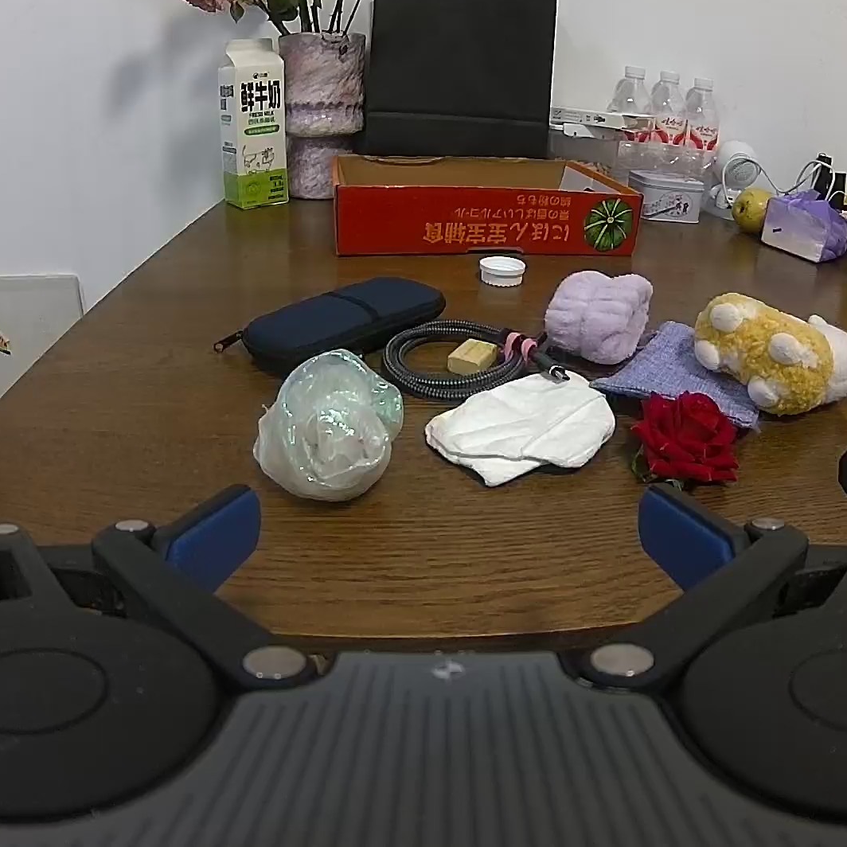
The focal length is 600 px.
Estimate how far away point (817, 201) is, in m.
0.72
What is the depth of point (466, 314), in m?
0.47
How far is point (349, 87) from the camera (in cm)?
75.5
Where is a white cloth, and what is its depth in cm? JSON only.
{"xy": [513, 428], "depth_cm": 30.3}
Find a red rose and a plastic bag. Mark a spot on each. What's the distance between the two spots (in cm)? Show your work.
Red rose: pixel (685, 431), depth ≈ 27.8 cm
Plastic bag: pixel (326, 435), depth ≈ 23.3 cm
Gap in the image plane ≈ 16.6 cm
Depth gap = 27.8 − 23.3 = 4.5 cm
Distance = √(gap in the image plane² + depth gap²) = √(16.6² + 4.5²) = 17.2 cm
